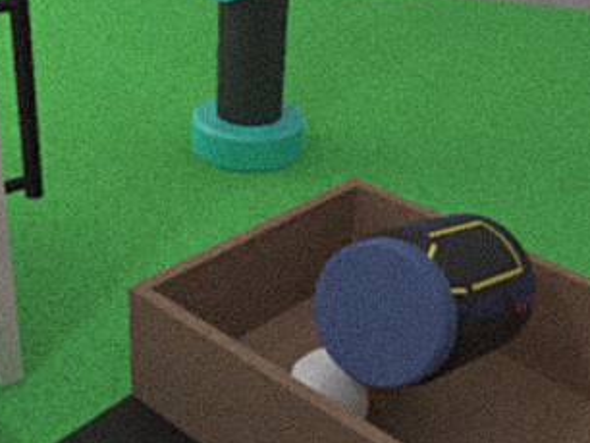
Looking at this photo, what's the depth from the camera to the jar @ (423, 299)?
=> 45.9 cm.
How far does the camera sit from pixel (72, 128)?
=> 89.5 cm.
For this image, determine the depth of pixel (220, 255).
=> 57.6 cm.
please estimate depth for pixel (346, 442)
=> 45.6 cm.
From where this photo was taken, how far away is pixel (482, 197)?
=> 82.2 cm.
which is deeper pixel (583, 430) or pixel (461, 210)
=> Pixel (461, 210).
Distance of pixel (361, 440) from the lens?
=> 44.8 cm.
